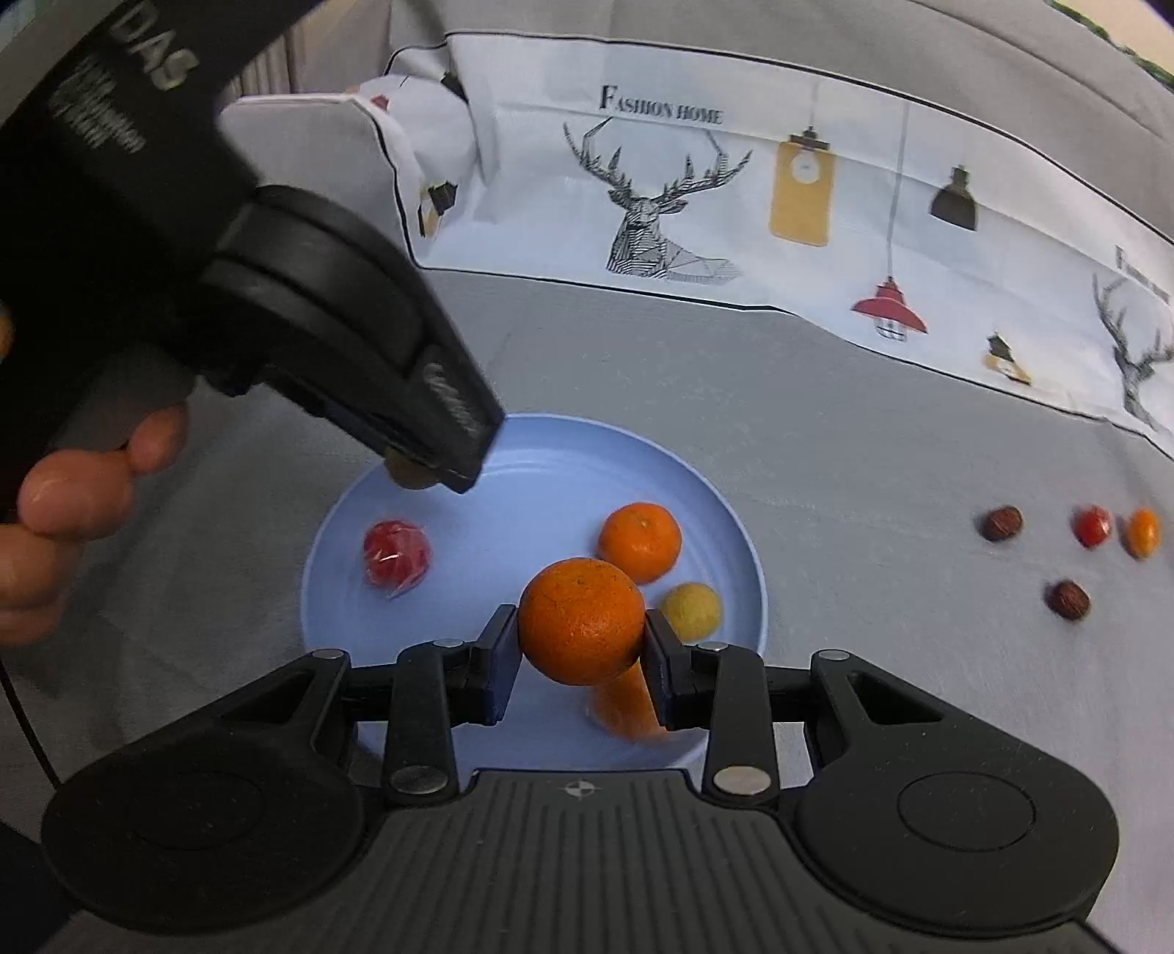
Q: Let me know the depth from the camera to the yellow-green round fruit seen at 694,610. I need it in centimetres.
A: The yellow-green round fruit seen at 694,610 appears at a camera distance of 22.4 cm.
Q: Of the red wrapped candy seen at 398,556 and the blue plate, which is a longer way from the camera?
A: From the camera's viewpoint, the farther of the red wrapped candy seen at 398,556 and the blue plate is the blue plate.
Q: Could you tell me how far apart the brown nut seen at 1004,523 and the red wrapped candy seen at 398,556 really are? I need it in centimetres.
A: The estimated distance from the red wrapped candy seen at 398,556 to the brown nut seen at 1004,523 is 35.1 cm.
